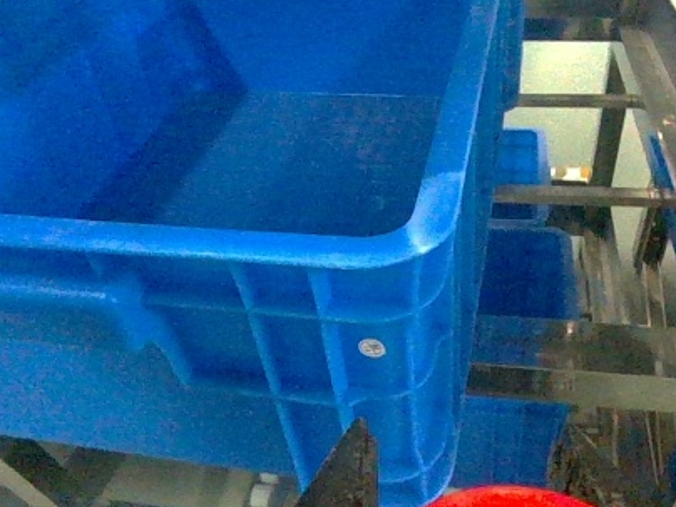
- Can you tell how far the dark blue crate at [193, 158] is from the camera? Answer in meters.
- 0.599 meters.
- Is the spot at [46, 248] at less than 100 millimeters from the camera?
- No.
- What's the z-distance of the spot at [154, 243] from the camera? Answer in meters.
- 0.224 meters.
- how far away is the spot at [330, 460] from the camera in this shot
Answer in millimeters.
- 84 millimeters.
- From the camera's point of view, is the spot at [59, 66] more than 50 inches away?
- No.
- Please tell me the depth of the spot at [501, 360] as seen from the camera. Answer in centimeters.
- 38.9 centimeters.
